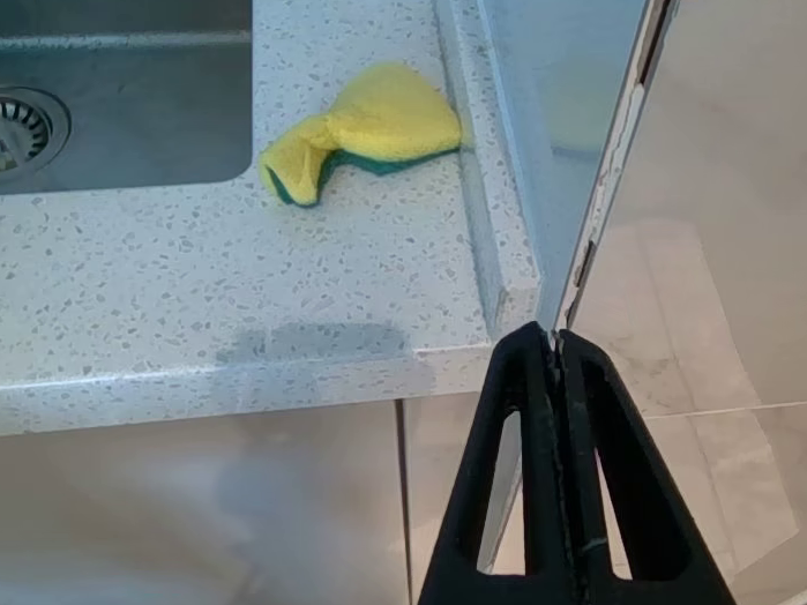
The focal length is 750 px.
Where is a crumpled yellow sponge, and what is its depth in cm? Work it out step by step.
Location: (366, 127)
Edges: (258, 167), (444, 97)
Span in the image = sqrt((444 - 258)**2 + (167 - 97)**2) = 199 px
Real span ~ 10.4 cm
Distance = focal length * real span / span in the image = 750 * 10.4 / 199 = 39.2 cm
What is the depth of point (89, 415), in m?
0.338
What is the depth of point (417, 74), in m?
0.398
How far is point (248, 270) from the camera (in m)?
0.351
